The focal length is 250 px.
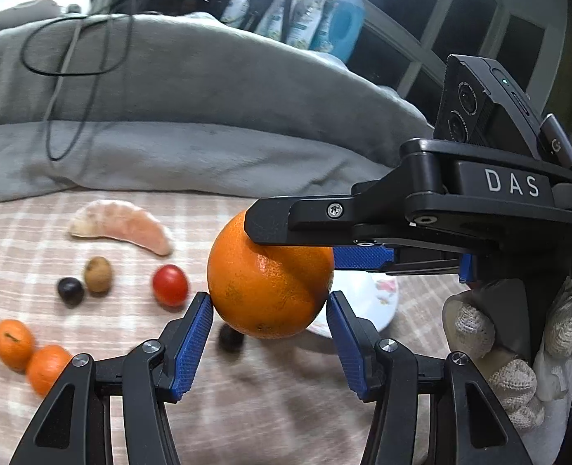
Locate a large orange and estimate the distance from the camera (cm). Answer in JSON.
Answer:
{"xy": [271, 287], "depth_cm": 10.0}

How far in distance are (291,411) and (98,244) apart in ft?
0.722

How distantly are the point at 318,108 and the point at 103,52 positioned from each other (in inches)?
11.74

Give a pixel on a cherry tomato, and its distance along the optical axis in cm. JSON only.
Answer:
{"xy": [170, 285], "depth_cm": 17.1}

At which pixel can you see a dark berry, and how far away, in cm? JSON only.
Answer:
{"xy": [230, 338], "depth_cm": 18.3}

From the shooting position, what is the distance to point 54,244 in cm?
16.4

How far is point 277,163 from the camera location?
339 mm

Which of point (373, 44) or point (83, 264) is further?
point (373, 44)

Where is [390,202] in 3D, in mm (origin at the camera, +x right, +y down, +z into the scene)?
(28, -8, 63)

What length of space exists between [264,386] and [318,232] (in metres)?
0.139

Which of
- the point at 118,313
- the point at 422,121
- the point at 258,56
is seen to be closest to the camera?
the point at 118,313

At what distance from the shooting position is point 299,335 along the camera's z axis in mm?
210

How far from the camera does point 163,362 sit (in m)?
0.069

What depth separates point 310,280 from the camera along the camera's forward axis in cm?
10.6

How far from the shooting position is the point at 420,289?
32.6cm

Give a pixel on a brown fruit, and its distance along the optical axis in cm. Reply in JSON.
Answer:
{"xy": [98, 274], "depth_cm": 15.1}

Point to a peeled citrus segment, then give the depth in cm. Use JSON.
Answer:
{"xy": [122, 225], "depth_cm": 20.2}

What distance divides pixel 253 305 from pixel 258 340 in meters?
0.109

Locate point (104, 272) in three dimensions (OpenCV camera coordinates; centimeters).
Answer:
(-13.7, 3.1, 15.5)

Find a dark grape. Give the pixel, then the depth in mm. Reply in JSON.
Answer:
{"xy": [69, 291], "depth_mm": 136}

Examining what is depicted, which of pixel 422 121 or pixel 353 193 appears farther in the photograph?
pixel 422 121

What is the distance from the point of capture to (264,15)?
49.4 cm

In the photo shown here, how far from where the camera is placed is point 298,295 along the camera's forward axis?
10.4 centimetres
